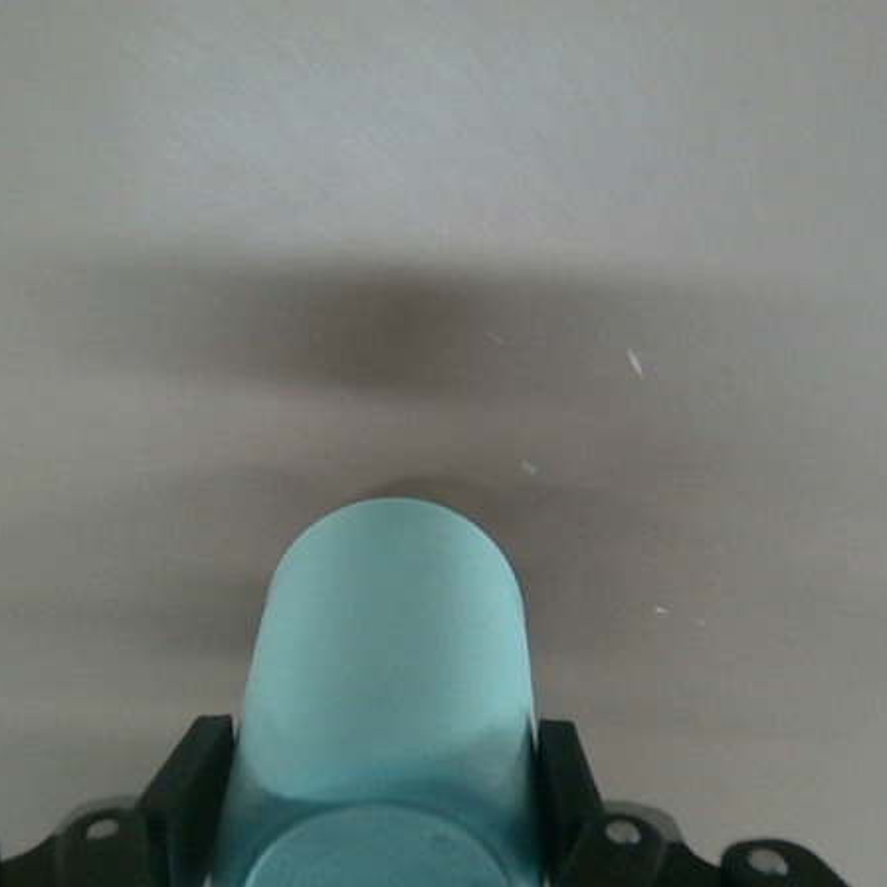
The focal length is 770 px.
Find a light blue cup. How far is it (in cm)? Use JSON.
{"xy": [381, 816], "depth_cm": 11.8}
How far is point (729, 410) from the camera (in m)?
0.215
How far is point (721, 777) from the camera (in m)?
0.257
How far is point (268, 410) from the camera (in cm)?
21.1
